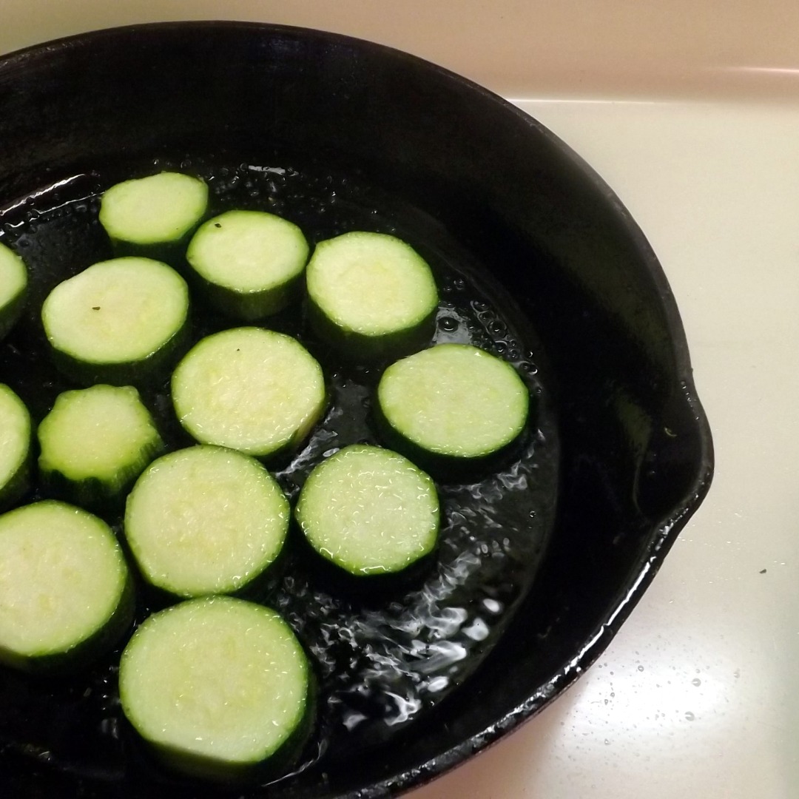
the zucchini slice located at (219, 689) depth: 252 millimeters
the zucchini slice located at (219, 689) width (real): 49 millimeters
